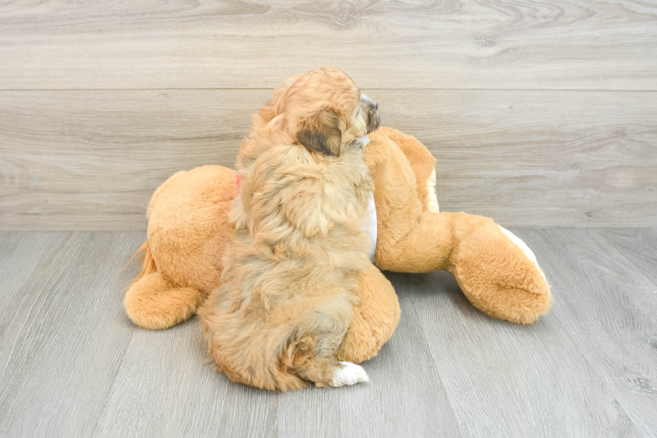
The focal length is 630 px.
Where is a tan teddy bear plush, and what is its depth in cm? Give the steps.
Position in the image: (396, 248)
Endpoints: (145, 245), (530, 251)
Apparent size = sqrt((530 - 145)^2 + (251 - 245)^2) = 385 px
Physical size ≈ 37.0 cm
Distance = focal length * physical size / apparent size = 630 * 37.0 / 385 = 60.5 cm
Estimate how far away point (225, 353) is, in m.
0.513
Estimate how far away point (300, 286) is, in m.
0.510
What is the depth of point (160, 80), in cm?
68.3
